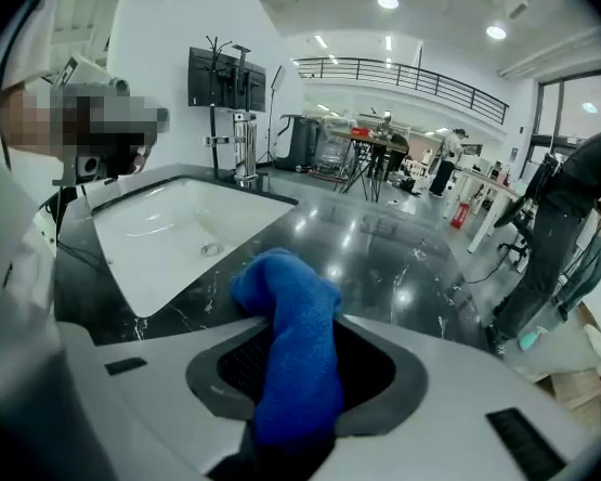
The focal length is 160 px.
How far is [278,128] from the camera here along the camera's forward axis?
1710mm

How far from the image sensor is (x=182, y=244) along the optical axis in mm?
241

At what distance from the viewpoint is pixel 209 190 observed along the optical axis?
40.3 cm

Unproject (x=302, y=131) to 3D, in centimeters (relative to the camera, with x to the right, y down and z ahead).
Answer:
(1.9, -136.7, 182.9)

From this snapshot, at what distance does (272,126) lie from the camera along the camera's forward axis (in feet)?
5.432

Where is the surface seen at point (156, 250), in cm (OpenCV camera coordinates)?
(-22.7, 1.7, 21.2)

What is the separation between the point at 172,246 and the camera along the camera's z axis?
232mm

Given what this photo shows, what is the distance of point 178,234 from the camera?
25.7 cm

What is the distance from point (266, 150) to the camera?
5.972 ft

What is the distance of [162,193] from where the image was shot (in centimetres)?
36.0

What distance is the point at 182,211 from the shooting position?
1.032 ft
